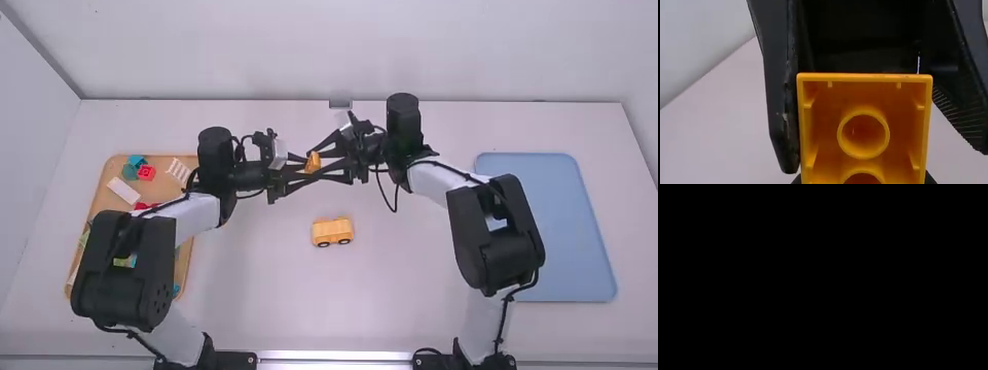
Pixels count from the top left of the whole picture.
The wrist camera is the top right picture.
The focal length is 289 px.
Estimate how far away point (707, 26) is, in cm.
54.9
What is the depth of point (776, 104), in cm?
7.0
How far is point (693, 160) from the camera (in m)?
0.36
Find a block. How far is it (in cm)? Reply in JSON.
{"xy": [862, 162], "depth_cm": 7.9}
